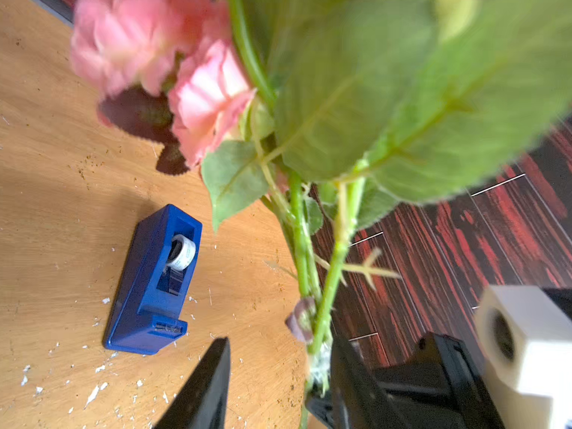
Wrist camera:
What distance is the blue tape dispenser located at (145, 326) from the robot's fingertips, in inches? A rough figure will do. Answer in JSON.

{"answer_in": 8}

